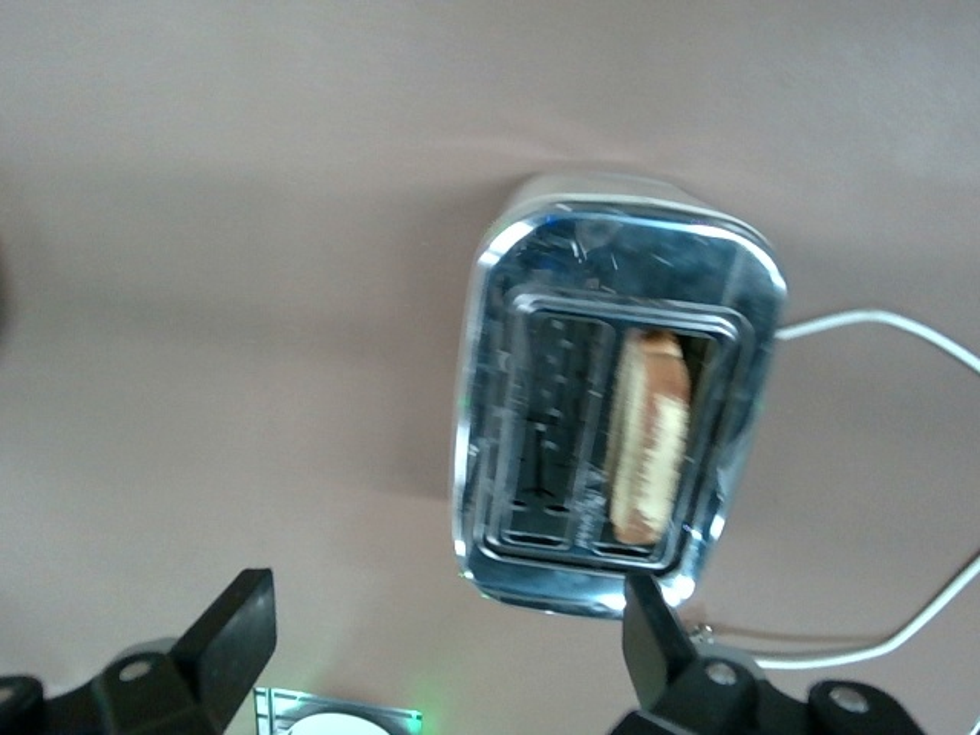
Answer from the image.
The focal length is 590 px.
Sideways move to line up with the toaster near (521,307), please. (in millimeters) 25 mm right
how far is the toaster near (521,307) off the gripper line vertically in the hand cam
(in millimeters) 75 mm up
Does the extended centerline of the gripper come within 37 mm of the bread near (651,437)? Yes or no? No
What's the z-distance of the toaster near (521,307) from the camera (millimeters)? Roughly 288 mm
Quick check: fingertips to the bread near (651,437), along the approach axis, how far (millimeters)? Roughly 110 mm
